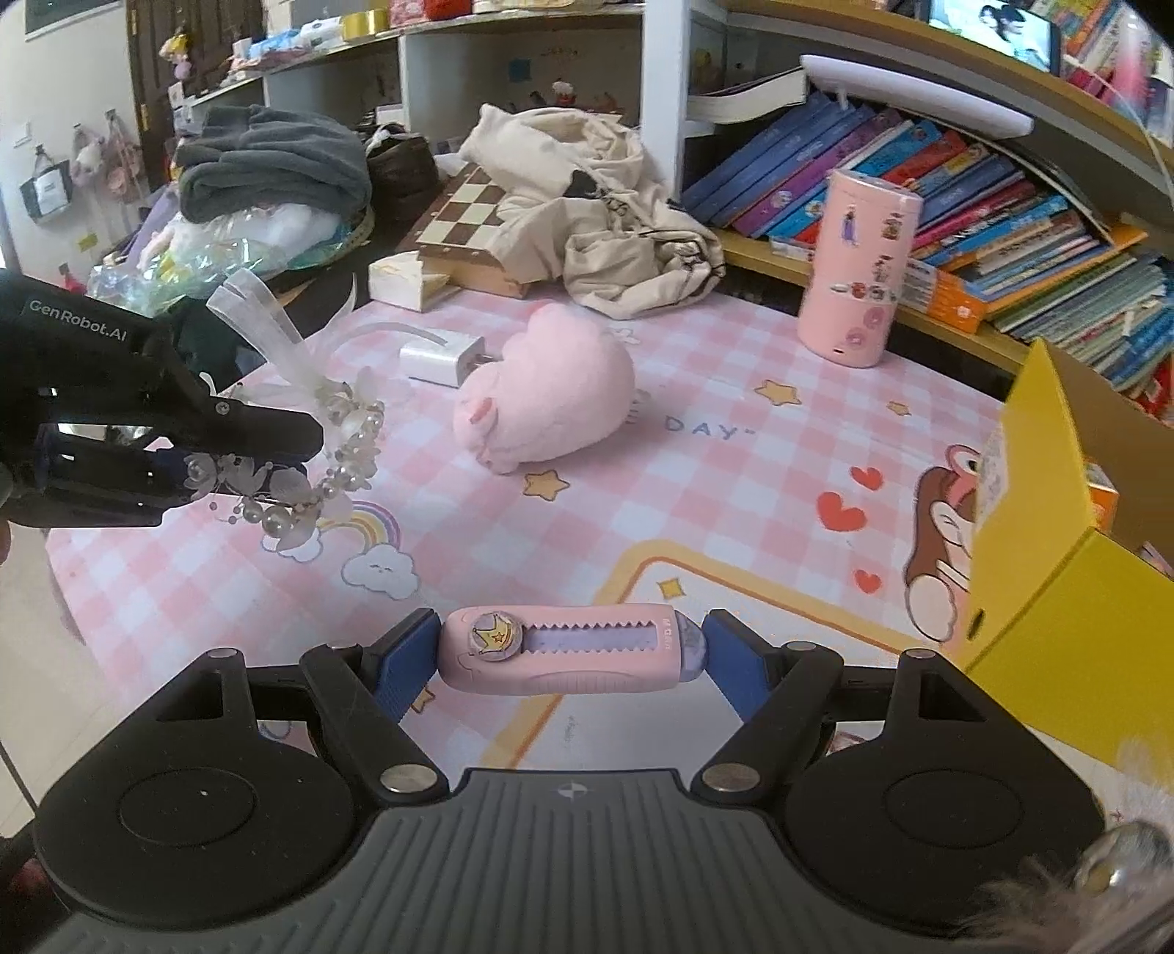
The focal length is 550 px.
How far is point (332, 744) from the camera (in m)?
0.064
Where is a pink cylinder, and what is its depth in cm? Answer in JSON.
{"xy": [855, 267], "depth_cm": 37.4}
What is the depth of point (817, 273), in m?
0.410
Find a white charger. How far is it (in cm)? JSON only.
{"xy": [441, 359], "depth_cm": 37.7}
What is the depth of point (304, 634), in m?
0.242
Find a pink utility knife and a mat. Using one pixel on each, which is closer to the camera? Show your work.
Pink utility knife: pixel (566, 650), depth ~ 12.8 cm
Mat: pixel (698, 469), depth ~ 33.0 cm
Depths: 12.8 < 33.0
Closer to the camera: pink utility knife
